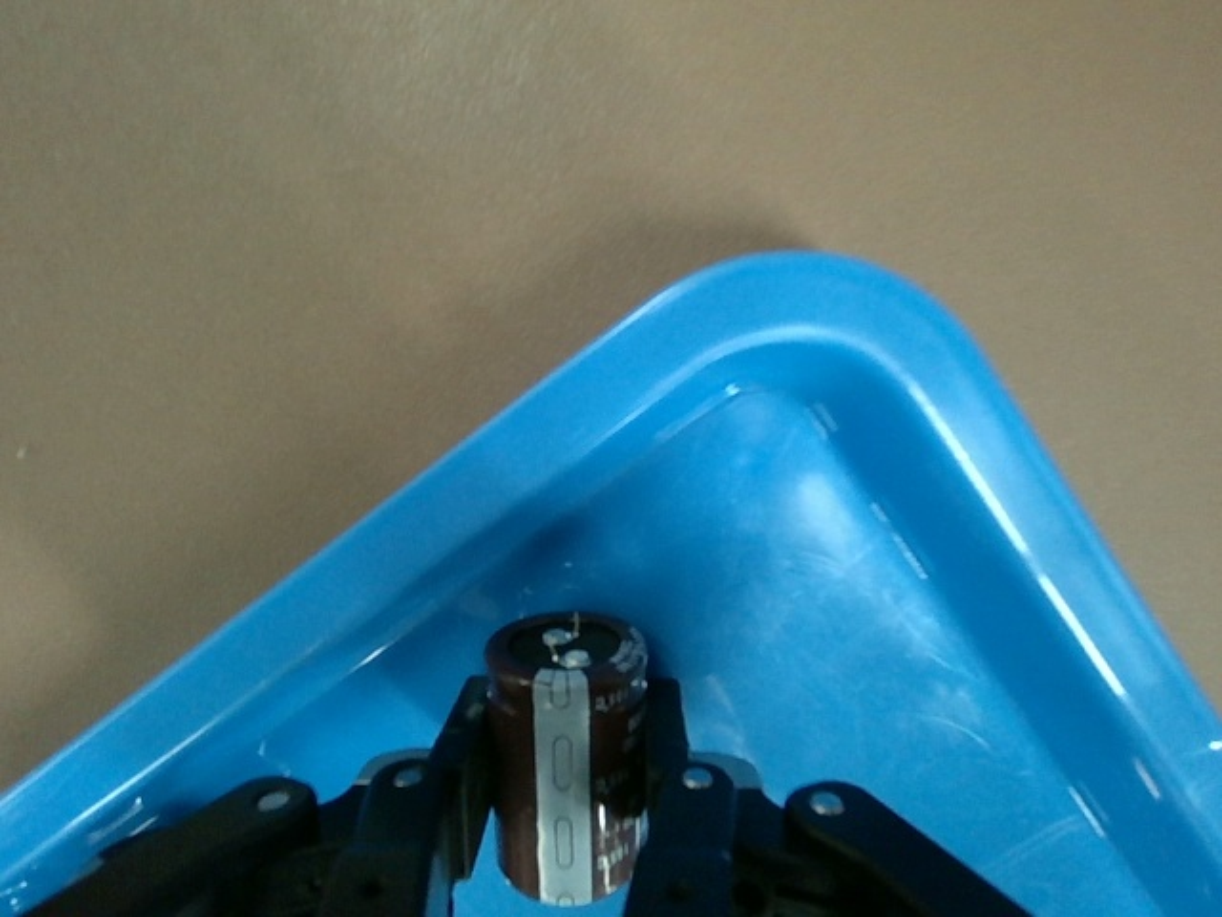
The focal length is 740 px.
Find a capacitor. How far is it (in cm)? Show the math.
Position in the image: (566, 696)
Edges: (497, 758), (644, 758)
Apparent span = 644 - 497 = 147 px
True span ~ 2.6 cm
Distance from the camera = focal length * true span / apparent span = 740 * 2.6 / 147 = 13.1 cm
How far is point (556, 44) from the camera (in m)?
0.136
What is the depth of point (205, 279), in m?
0.146
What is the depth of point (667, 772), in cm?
12.1
